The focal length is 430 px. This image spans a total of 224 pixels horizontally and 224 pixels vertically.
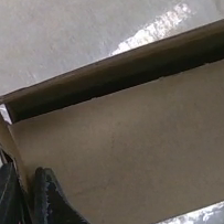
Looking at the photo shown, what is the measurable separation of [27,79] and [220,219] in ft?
0.43

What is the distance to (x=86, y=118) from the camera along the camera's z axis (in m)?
0.15

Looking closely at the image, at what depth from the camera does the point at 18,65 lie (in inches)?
9.55

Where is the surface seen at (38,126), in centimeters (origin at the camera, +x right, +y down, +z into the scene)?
(-2.6, 0.5, 14.9)

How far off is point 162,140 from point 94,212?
3.4cm

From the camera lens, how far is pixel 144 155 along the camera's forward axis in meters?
0.15

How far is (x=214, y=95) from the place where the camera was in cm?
15.7

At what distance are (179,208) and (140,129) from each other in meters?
0.03

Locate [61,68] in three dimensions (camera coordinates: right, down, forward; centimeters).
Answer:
(-2.9, -2.5, 24.5)

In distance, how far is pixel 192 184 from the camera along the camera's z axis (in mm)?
156

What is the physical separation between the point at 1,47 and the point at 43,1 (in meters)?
0.04

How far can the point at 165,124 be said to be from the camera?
6.05 inches

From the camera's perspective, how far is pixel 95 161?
15.0 cm

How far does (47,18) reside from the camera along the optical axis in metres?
0.25

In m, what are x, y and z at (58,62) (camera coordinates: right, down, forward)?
(-0.031, -0.029, 0.246)

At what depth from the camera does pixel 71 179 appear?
0.15 m
